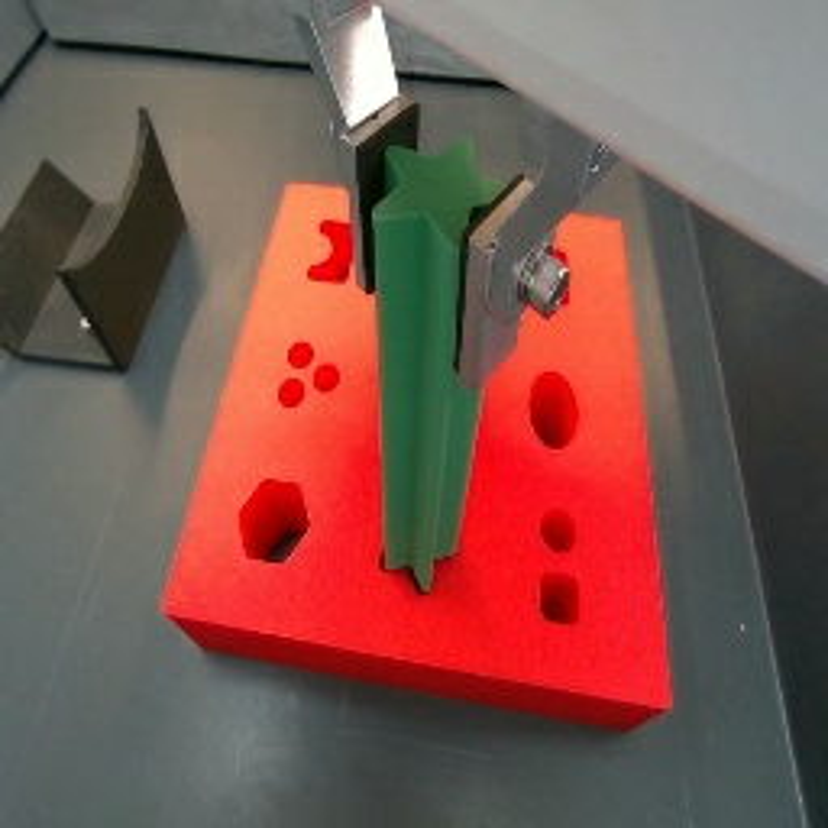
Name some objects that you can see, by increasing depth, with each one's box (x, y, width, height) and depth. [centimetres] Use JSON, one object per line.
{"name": "red block with holes", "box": [165, 184, 505, 544], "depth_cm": 25.2}
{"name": "black curved bracket", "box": [0, 110, 184, 262], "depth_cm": 29.3}

